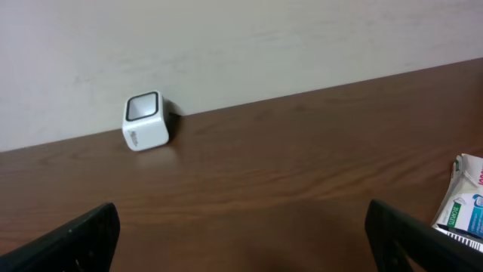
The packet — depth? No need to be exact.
0.23 m

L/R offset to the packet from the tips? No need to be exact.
Right: 0.20 m

